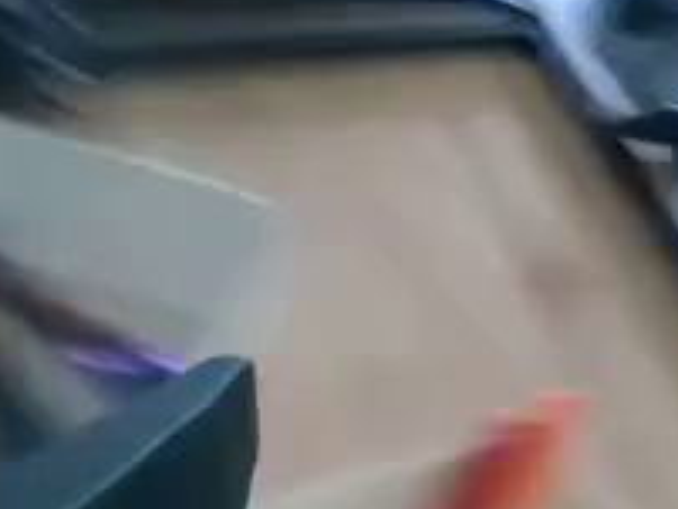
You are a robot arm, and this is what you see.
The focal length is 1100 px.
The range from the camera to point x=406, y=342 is 55.0 centimetres.
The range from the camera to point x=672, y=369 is 56.7 centimetres.
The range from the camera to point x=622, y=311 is 58.8 centimetres.
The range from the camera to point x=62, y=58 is 62.3 centimetres.
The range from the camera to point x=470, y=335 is 55.8 centimetres.
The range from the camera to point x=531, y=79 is 70.7 centimetres.
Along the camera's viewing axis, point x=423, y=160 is 63.7 centimetres out.
